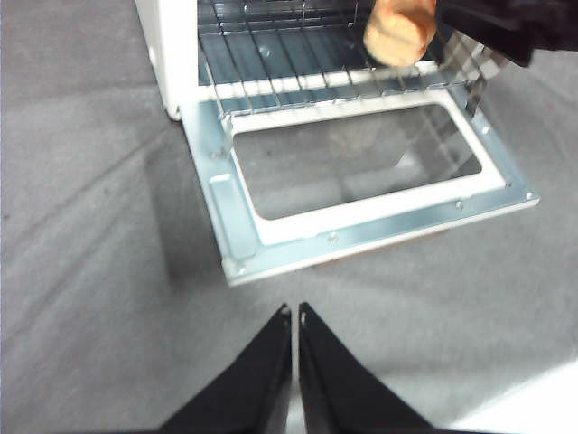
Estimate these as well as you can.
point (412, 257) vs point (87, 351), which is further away point (412, 257)
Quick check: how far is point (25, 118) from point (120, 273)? about 16.8 cm
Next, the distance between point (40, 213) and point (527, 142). about 49.3 cm
